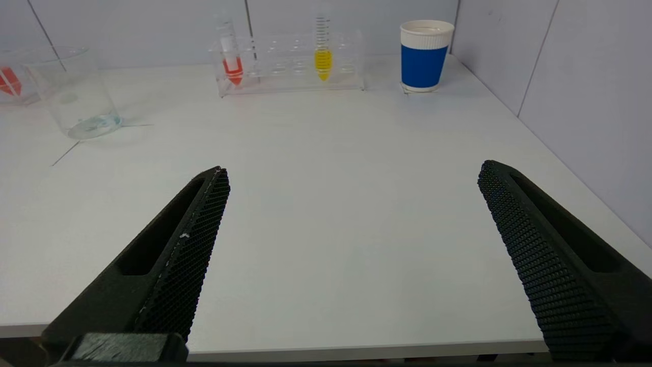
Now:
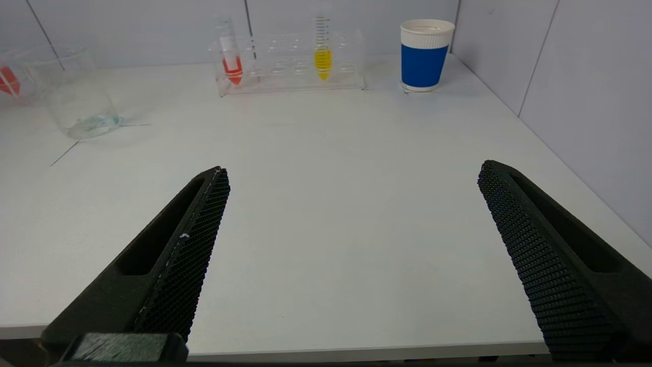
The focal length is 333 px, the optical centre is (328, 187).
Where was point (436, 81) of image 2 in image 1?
[436, 82]
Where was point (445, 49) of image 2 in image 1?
[445, 49]
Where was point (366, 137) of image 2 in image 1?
[366, 138]
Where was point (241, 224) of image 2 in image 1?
[241, 223]
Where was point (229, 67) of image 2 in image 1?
[229, 68]
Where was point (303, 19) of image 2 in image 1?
[303, 19]
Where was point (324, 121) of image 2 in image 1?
[324, 121]
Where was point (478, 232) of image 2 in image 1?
[477, 231]
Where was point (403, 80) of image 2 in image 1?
[403, 81]
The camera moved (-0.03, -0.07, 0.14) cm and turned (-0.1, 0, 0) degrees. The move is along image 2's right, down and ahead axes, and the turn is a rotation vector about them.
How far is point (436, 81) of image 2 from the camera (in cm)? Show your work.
Match in image 1: (436, 82)
Lens distortion: small
Without the rotation = (436, 82) rotated by (0.1, 0, 0) degrees = (436, 81)
Disparity in x = 436 - 436 = 0 px, too small to triangulate
Depth by eye ~ 51.4 cm
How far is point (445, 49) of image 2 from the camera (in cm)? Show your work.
Match in image 1: (445, 49)
Lens distortion: small
Without the rotation = (445, 49) rotated by (0.1, 0, 0) degrees = (445, 48)
Disparity in y = 48 - 49 = -1 px, too small to triangulate
Depth by eye ~ 48.2 cm
